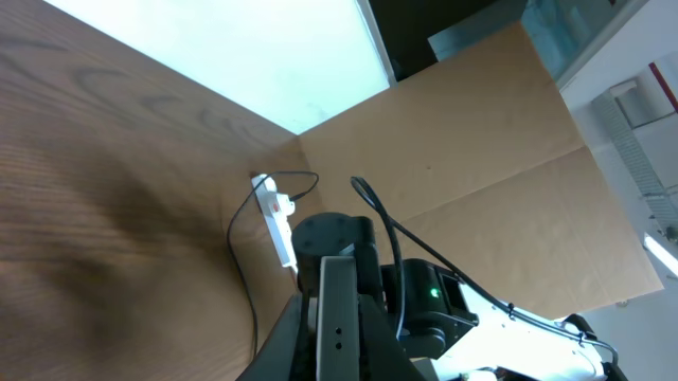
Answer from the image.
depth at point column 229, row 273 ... 22.2 inches
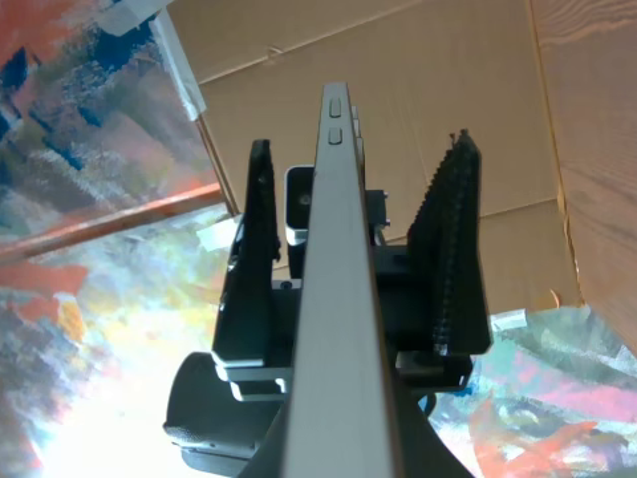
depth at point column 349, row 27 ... 28.3 inches
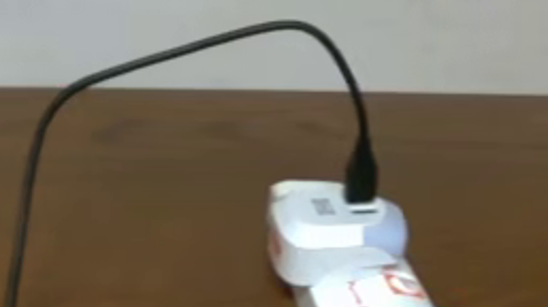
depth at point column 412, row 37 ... 25.2 inches
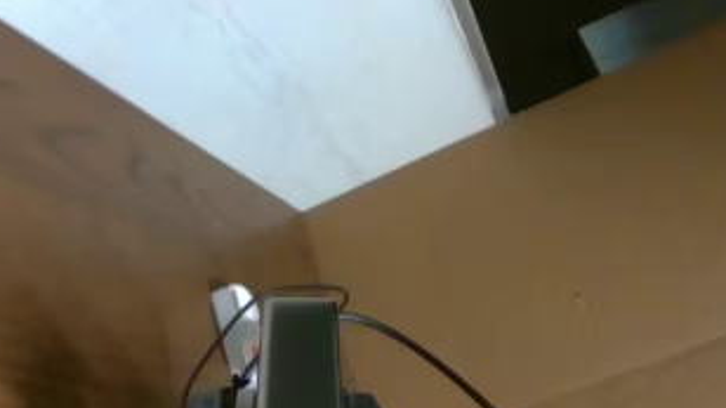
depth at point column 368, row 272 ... 49.5 inches
